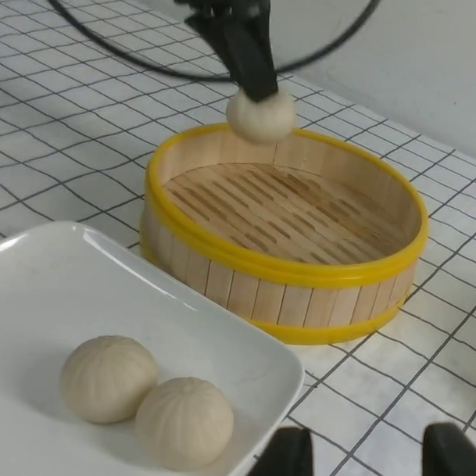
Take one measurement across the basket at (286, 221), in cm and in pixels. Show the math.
Physical size ≈ 22.4 cm
Opposite edges: (157, 150), (406, 293)
Size in pixels = √((406 − 157)² + (293 − 150)²) = 287 px
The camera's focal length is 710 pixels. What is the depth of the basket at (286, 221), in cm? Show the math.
Distance from the camera = focal length × physical size / size in pixels = 710 × 22.4 / 287 = 55.4 cm
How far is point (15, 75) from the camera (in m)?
0.757
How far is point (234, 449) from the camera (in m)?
0.405
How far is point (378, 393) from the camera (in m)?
0.479
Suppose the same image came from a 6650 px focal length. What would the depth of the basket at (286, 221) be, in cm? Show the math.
Distance from the camera = focal length × physical size / size in pixels = 6650 × 22.4 / 287 = 519.0 cm
